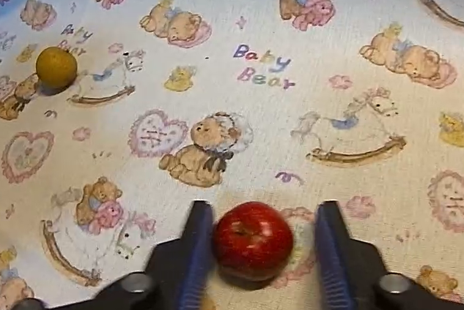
1. Could you tell me whether the small red apple at pixel [252, 236] would fit into a gap 0.01 metres wide?
nope
2. How far would I have to move to get from the bear-print cloth at pixel [364, 4] to the small red apple at pixel [252, 236] in a straight line, in m?
0.13 metres
3. Which is closer to the camera if you compare the small red apple at pixel [252, 236] and the bear-print cloth?
the small red apple
